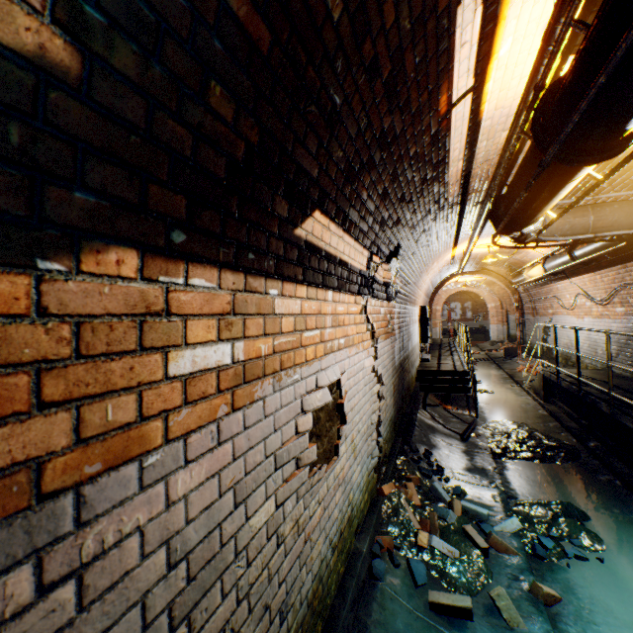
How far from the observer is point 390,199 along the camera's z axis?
124 inches

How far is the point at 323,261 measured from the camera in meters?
2.07

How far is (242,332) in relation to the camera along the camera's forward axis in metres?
1.26

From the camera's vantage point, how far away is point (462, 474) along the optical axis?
4.80 meters

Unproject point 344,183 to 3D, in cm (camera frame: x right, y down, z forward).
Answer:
(19, -89, 211)

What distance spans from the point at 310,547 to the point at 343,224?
6.85 feet

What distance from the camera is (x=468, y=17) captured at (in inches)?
79.9

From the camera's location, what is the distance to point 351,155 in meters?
2.04

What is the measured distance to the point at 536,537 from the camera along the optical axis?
136 inches

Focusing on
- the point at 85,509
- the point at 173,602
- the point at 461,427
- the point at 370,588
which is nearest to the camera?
the point at 85,509

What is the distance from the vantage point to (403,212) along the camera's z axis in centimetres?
382

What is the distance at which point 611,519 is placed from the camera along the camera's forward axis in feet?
12.7

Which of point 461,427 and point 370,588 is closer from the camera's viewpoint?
point 370,588

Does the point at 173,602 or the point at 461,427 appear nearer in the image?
the point at 173,602

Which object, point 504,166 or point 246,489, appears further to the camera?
point 504,166

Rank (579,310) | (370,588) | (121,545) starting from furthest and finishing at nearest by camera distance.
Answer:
(579,310)
(370,588)
(121,545)

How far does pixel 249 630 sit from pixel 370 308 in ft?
9.04

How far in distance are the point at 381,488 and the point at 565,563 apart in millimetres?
1989

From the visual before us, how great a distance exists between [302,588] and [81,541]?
1495 millimetres

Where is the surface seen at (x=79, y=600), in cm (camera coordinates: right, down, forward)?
(-52, 62, 69)

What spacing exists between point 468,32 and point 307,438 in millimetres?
2844

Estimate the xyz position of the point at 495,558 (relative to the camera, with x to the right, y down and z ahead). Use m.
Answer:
(1.79, 2.43, 3.18)

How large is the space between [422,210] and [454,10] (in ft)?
9.09
